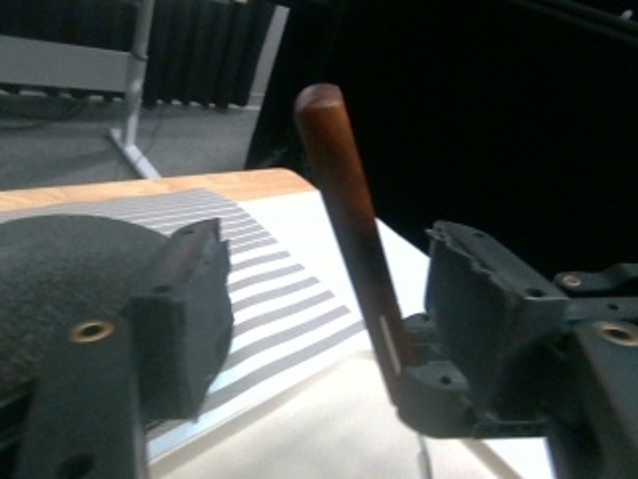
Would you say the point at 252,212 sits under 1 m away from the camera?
yes
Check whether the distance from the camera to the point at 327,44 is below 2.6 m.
yes
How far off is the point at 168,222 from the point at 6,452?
0.403 m
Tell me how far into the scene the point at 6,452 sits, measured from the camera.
0.054 m
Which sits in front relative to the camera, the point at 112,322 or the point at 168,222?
the point at 112,322
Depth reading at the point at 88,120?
1.897 m
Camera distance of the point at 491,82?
0.969 m
